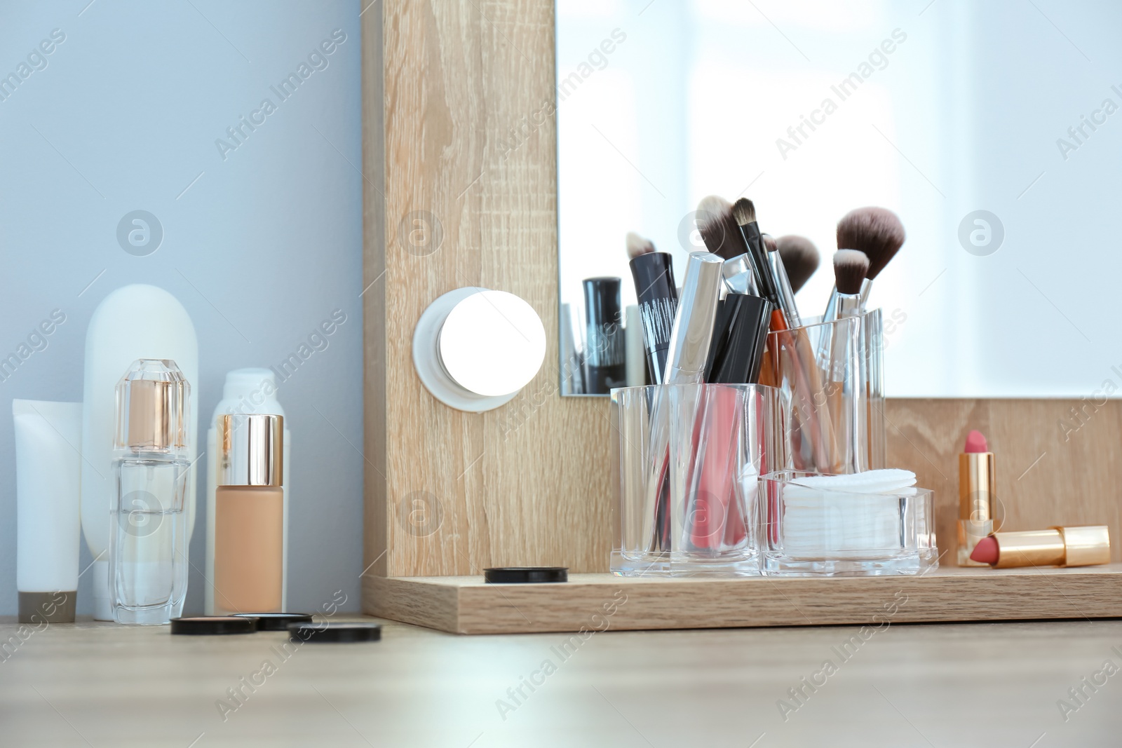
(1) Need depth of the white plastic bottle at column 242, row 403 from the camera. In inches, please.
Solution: 29.5 inches
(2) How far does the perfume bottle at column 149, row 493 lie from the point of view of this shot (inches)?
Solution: 27.4 inches
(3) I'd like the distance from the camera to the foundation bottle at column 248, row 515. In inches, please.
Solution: 27.9 inches
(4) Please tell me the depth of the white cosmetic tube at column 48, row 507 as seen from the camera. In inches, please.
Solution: 28.3 inches
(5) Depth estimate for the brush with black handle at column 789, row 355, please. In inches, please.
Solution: 30.4 inches
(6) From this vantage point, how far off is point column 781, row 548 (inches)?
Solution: 27.6 inches
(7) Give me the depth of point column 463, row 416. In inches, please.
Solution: 31.0 inches
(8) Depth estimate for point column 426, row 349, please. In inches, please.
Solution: 30.8 inches
